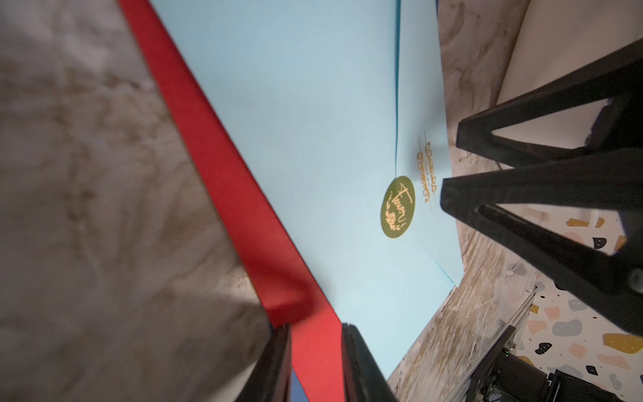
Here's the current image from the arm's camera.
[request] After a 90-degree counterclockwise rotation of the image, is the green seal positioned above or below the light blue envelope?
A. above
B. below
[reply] A.
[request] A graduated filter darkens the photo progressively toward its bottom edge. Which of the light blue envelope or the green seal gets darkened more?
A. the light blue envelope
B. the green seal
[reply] B.
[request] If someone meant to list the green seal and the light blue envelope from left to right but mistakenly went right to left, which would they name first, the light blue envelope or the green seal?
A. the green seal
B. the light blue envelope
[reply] A.
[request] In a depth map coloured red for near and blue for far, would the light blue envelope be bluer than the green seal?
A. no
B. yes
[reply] A.
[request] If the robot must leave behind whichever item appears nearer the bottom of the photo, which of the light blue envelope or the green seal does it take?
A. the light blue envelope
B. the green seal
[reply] A.
